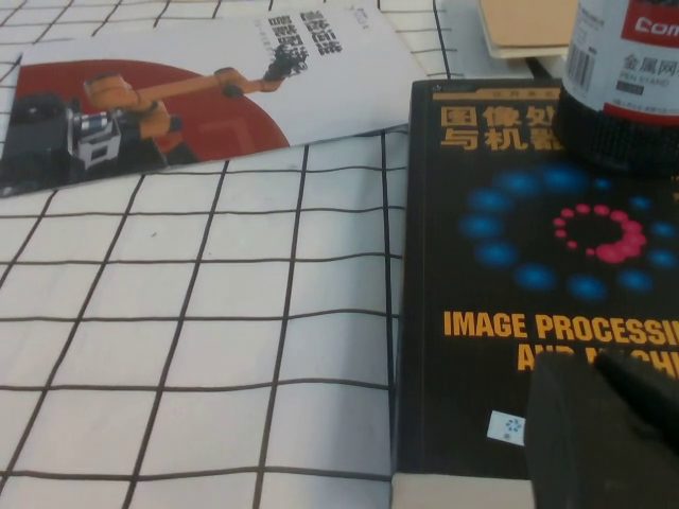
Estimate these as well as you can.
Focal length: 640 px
Prompt: What's the range from the camera to pixel (662, 451)?
[1] 119 mm
[2] 74 mm
Response: 2

Prompt: please estimate depth for pixel (353, 105)
[1] 430 mm
[2] 1138 mm
[3] 700 mm
Response: 1

Prompt: Check if pixel (676, 152) is closer to camera than pixel (202, 93).
[1] Yes
[2] No
Response: 1

